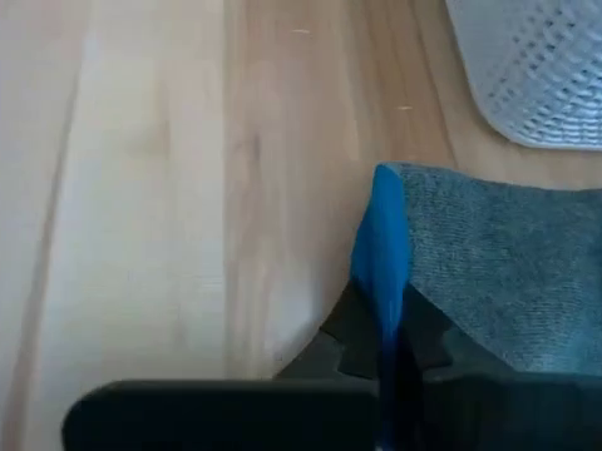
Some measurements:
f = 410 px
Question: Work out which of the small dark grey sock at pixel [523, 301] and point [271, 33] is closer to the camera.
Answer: small dark grey sock at pixel [523, 301]

